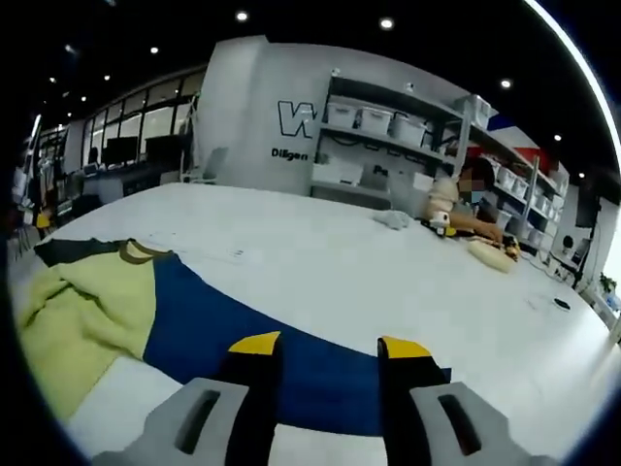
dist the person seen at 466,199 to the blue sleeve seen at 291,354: 120.3 centimetres
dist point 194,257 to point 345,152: 234.0 centimetres
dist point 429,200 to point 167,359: 112.1 centimetres
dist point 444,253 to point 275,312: 53.2 centimetres
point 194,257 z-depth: 30.7 centimetres
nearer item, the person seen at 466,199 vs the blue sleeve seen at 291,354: the blue sleeve
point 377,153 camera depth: 229.3 centimetres
